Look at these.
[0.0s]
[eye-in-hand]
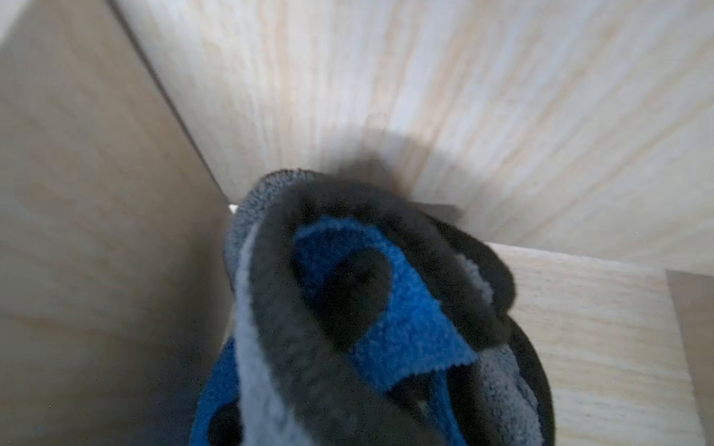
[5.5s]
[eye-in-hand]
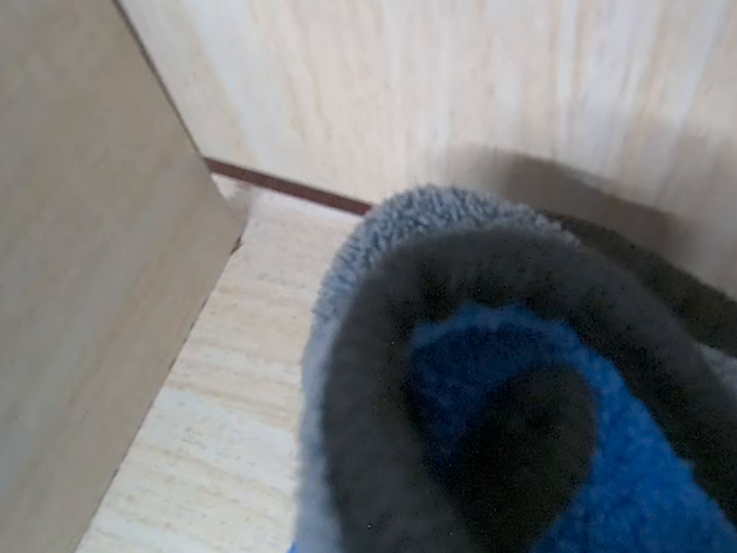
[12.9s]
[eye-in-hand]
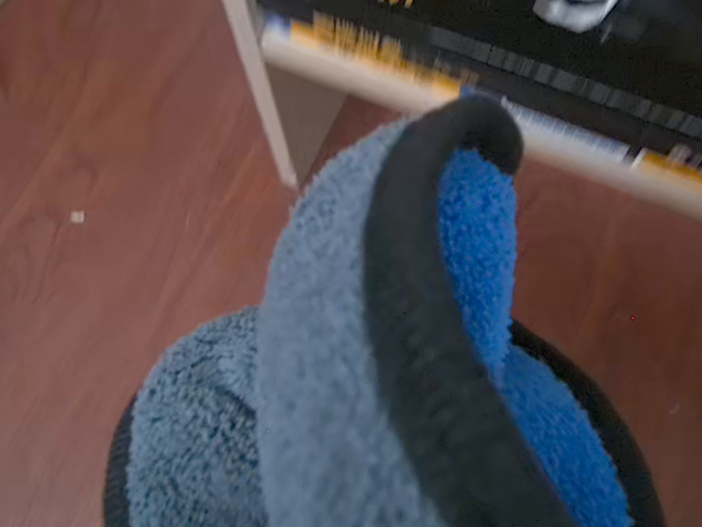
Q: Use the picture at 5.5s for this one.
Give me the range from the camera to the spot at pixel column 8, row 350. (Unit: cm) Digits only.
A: 13.5
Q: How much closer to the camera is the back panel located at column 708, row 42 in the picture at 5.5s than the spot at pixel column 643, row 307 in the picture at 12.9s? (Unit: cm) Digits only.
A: 26.0
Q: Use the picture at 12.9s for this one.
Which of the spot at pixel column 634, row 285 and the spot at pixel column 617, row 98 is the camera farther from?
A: spot at pixel column 634, row 285
